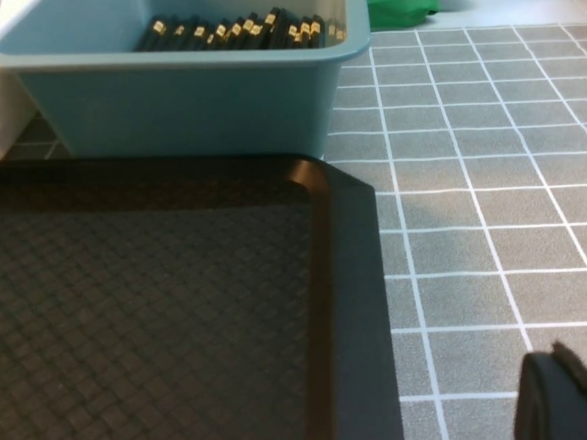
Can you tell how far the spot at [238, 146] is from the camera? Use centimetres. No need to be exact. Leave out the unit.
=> 43
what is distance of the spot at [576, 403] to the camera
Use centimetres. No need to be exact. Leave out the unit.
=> 9
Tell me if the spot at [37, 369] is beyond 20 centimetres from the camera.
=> yes
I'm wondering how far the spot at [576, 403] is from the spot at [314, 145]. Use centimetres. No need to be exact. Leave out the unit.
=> 35
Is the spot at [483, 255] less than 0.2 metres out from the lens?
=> no
